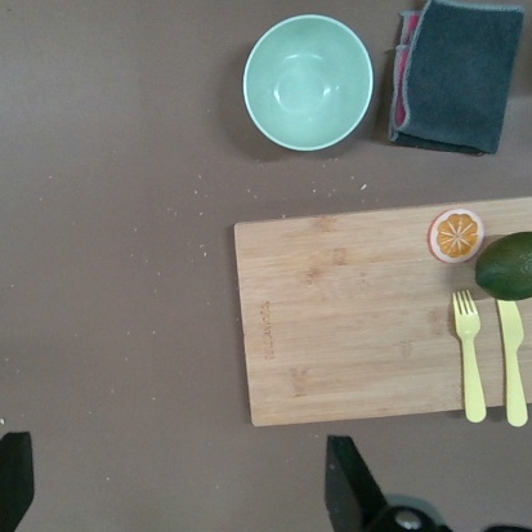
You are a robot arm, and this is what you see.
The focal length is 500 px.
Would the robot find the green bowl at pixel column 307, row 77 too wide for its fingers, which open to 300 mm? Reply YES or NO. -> NO
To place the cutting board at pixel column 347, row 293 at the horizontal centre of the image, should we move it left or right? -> left
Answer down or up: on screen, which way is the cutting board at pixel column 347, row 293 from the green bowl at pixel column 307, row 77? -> down
